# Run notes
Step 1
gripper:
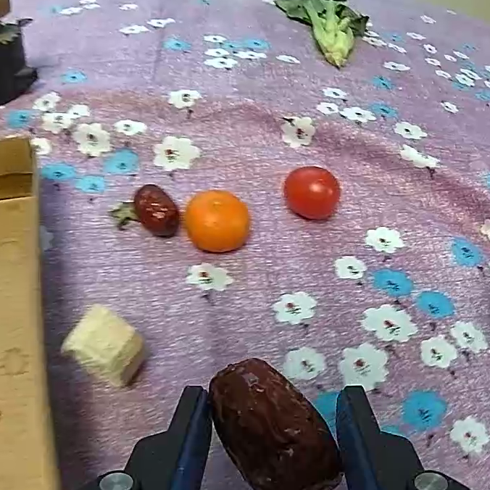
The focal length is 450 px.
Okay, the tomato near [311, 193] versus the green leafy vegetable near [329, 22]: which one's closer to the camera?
the tomato
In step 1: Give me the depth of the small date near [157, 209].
around 22.0 cm
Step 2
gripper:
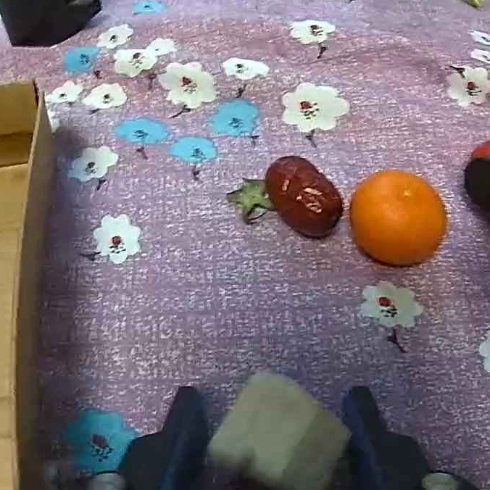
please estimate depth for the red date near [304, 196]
around 14.6 cm
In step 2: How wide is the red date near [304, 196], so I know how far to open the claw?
around 2.1 cm
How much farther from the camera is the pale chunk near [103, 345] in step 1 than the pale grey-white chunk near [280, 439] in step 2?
6.1 cm
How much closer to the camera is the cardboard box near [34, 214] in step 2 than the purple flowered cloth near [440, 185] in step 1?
14.3 cm
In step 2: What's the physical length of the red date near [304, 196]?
around 3.1 cm
